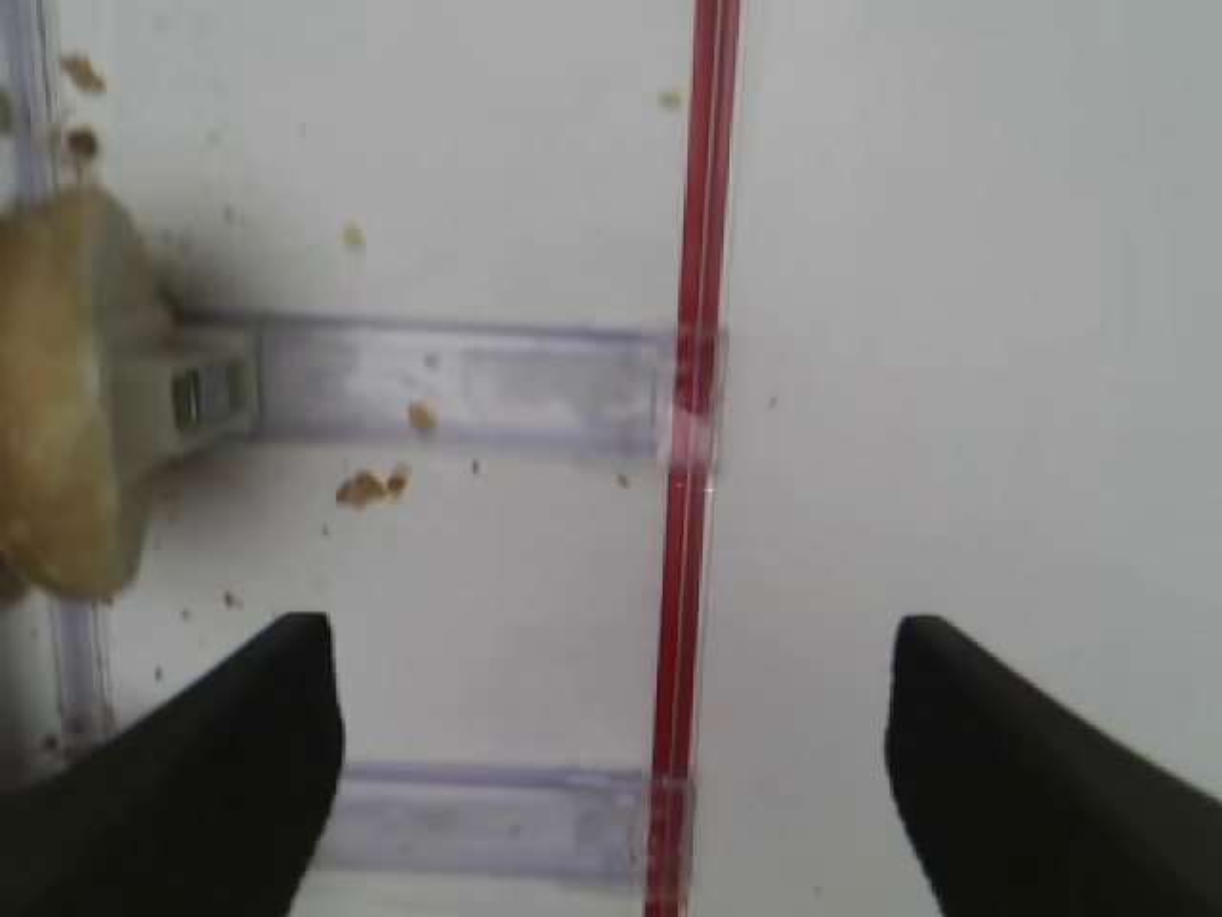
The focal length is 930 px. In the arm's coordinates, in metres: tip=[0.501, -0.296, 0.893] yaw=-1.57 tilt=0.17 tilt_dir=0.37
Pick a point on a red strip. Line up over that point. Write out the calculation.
Red strip: at (711, 134)
Going straight down, the gripper lands at: (641, 448)
Gap right in the image: about 0.015 m
Gap up in the image: about 0.079 m
Image right, in the arm's axes = (cos(yaw), sin(yaw)) = (cos(-1.57), sin(-1.57)) = (0.001, -1.000)
Image up, in the arm's axes = (-sin(yaw), cos(yaw)) = (1.000, 0.001)
Move = gap right * image right + gap up * image up = 0.015 * (0.001, -1.000) + 0.079 * (1.000, 0.001) = (0.079, -0.015) m
Target = tip + move = (0.501, -0.296) + (0.079, -0.015) = (0.580, -0.311) m
Length of the move = sqrt(0.079^2 + (-0.015)^2) = 0.080 m
Lined up before moving (within 0.02 m)? 0.080 >= 0.02, so no
